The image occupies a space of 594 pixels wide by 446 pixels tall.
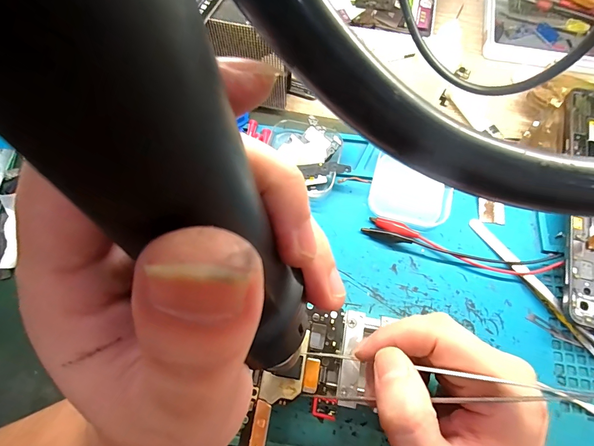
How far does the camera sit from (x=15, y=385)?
0.237m

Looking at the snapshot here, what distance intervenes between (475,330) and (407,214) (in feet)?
0.323

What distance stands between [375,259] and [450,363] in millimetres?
117

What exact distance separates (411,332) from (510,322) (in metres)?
0.135

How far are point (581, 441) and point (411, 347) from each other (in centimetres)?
16.9

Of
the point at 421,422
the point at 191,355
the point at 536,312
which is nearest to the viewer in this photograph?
the point at 191,355

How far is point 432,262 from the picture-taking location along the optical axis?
25.8cm

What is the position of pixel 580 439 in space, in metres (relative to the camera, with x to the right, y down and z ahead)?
(0.187, 0.143, 0.218)

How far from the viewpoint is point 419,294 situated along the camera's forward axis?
0.251 meters

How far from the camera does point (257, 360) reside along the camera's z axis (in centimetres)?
9.6

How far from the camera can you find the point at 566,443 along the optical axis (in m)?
0.217

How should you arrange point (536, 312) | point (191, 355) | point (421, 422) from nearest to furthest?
point (191, 355), point (421, 422), point (536, 312)

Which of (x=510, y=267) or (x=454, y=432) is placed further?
(x=510, y=267)

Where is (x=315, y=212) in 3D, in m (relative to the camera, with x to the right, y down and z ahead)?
(0.015, -0.009, 0.272)

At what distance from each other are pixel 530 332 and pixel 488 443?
0.446 ft

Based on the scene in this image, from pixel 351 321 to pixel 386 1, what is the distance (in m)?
0.328

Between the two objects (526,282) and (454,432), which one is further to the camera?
(526,282)

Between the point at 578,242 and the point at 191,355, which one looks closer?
the point at 191,355

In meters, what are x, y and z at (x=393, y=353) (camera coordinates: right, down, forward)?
(0.046, 0.062, 0.157)

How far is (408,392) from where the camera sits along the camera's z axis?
0.141m

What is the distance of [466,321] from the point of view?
0.244 metres

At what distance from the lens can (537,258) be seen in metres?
0.252

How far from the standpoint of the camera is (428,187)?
0.269 m
